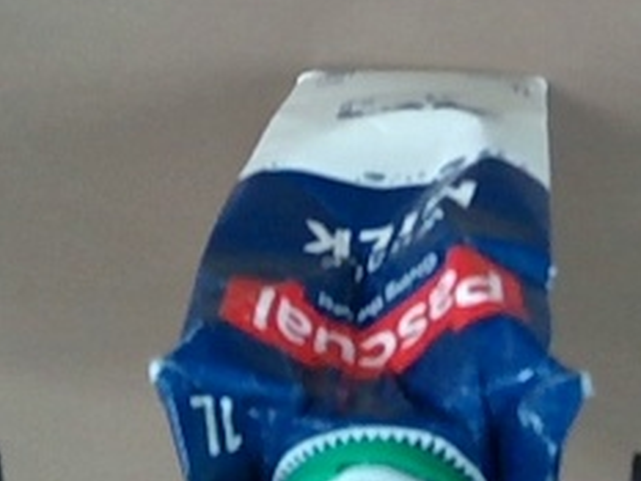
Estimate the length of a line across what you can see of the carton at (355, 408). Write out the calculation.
Actual span: about 5.6 cm
Endpoints: (166, 408), (579, 408)
Apparent span = 579 - 166 = 413 px
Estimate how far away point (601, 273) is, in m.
0.336
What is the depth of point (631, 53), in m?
0.319
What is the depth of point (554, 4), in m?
0.317
